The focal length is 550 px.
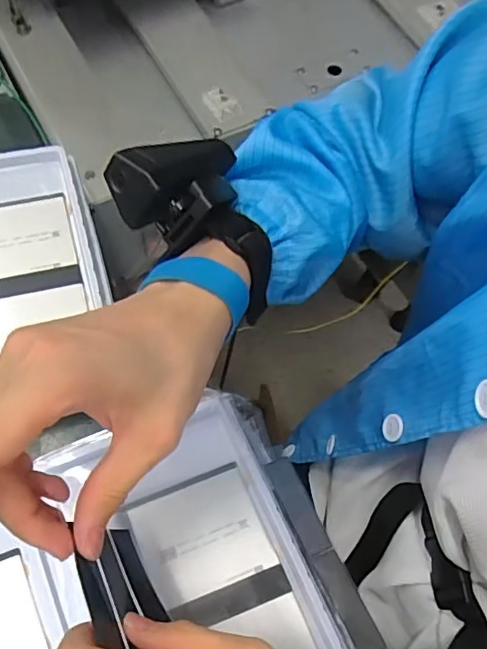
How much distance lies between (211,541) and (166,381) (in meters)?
0.162

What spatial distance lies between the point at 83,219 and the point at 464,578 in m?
0.416

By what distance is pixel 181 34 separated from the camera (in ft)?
2.326

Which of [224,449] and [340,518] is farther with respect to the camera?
[340,518]

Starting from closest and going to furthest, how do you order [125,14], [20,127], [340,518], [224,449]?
[224,449] < [340,518] < [20,127] < [125,14]

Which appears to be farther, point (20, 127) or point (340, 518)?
point (20, 127)

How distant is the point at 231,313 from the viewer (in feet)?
0.910

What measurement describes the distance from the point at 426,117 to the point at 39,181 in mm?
335

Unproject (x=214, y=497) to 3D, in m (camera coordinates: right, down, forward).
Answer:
(-0.020, 0.125, 0.366)

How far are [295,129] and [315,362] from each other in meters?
0.992

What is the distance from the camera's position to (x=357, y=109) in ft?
1.280

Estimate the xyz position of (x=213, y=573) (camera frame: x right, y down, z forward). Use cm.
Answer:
(-2.0, 16.8, 33.6)

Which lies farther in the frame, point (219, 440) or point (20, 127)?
point (20, 127)

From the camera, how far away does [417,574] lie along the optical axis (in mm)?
402

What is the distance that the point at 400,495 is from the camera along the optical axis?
1.442 ft

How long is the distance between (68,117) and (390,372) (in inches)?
19.36

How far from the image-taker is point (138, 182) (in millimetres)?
280

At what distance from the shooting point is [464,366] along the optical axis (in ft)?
0.971

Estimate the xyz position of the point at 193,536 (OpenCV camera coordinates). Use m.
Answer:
(-0.034, 0.146, 0.348)

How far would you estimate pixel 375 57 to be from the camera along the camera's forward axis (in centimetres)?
73.5

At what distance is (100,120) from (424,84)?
424 mm

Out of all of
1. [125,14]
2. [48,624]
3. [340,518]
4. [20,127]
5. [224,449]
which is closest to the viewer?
[48,624]

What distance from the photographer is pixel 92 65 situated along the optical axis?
0.710 metres
